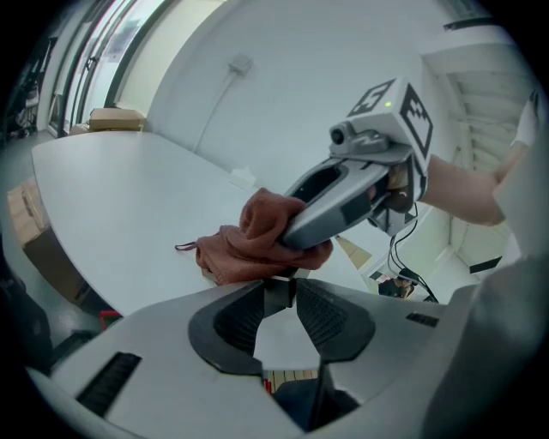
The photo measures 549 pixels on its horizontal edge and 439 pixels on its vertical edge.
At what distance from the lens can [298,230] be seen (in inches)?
4.34

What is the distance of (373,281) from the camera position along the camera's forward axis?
1132mm

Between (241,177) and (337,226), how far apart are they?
43.5cm

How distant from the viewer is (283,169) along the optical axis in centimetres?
64.3

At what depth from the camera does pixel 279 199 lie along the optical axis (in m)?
0.11

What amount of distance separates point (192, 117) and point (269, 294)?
0.80 metres

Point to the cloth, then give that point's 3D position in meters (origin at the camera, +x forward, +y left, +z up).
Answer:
[252,240], at (0.109, 0.021, -0.019)

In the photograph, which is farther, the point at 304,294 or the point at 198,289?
the point at 198,289

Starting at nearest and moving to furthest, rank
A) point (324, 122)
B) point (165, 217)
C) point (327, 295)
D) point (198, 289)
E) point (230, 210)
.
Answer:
point (327, 295), point (198, 289), point (165, 217), point (230, 210), point (324, 122)

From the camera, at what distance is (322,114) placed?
1.706 feet

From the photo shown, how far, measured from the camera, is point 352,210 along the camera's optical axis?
10.5cm

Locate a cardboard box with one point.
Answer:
(111, 118)

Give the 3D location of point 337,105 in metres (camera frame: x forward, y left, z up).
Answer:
(0.494, -0.309, 0.574)

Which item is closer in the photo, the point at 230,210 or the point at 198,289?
the point at 198,289

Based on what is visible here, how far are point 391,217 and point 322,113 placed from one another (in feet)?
2.15

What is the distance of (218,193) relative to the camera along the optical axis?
364 millimetres

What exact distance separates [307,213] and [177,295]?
0.563 feet

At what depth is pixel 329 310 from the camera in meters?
0.06

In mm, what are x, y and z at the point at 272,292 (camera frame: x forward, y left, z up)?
(98, 3, -62)
